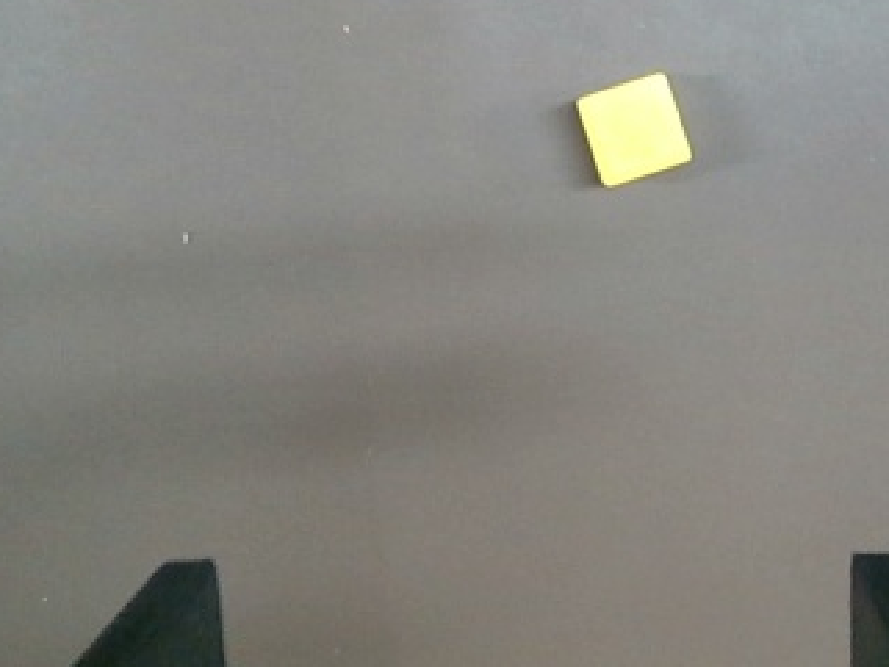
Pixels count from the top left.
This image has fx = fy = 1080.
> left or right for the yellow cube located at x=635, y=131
Right.
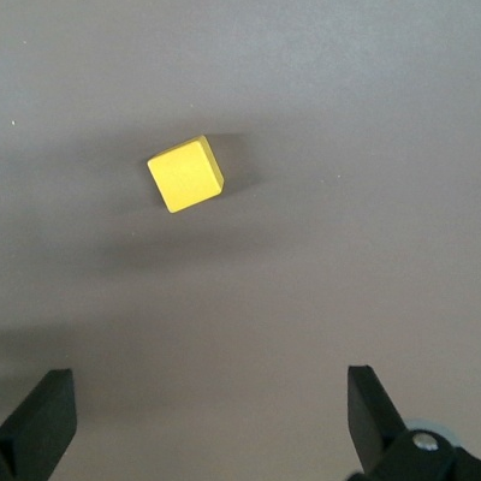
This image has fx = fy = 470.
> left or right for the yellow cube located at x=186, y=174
Left.
